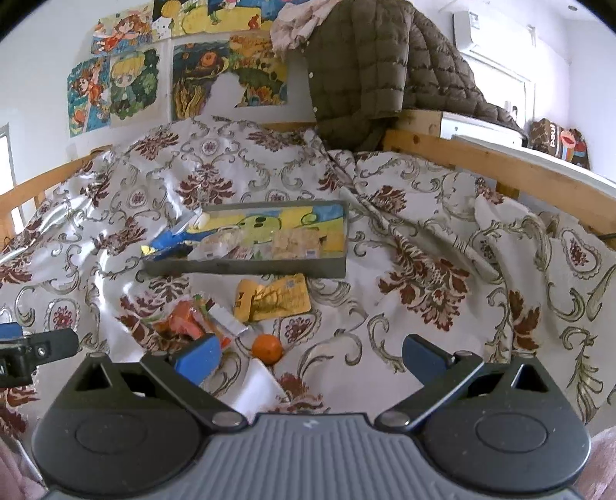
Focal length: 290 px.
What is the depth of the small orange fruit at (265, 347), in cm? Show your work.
True span: about 3.4 cm
Edge pixels: (254, 339), (281, 358)
Span in the image = sqrt((281 - 254)^2 + (358 - 339)^2) = 33 px
Distance = focal length * true span / span in the image = 290 * 3.4 / 33 = 29.9 cm
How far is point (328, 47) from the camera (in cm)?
75.5
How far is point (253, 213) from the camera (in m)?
0.630
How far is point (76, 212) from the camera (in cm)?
49.1
